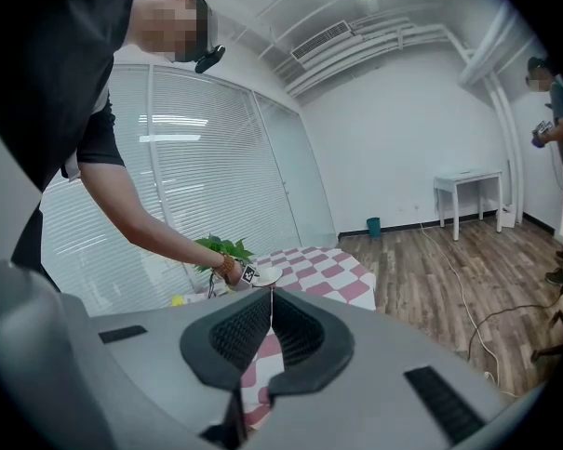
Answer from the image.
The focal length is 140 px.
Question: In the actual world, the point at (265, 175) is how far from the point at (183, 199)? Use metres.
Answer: 0.766

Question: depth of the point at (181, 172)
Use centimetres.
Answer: 71.1

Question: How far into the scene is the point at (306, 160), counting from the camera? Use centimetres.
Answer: 194.9

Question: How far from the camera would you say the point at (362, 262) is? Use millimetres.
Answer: 1639

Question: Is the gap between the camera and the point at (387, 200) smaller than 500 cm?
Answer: Yes.

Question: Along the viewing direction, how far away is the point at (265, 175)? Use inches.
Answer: 49.9

